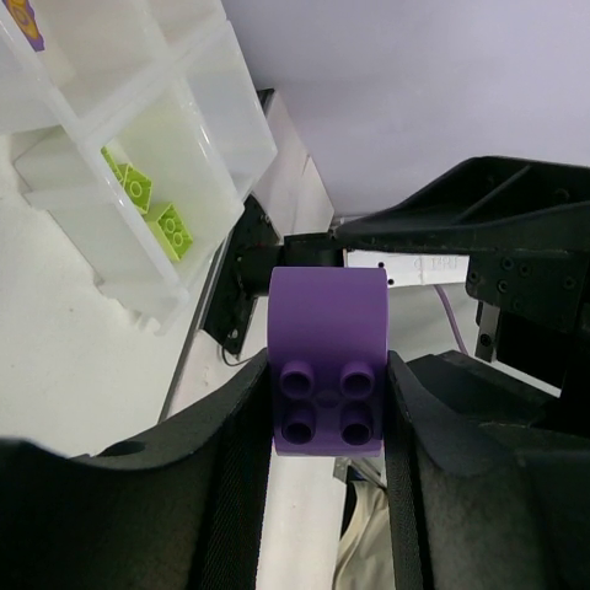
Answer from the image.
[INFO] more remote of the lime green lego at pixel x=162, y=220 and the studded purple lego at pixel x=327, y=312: lime green lego
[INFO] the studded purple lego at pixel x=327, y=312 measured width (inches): 1.2
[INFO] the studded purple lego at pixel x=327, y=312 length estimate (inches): 2.1
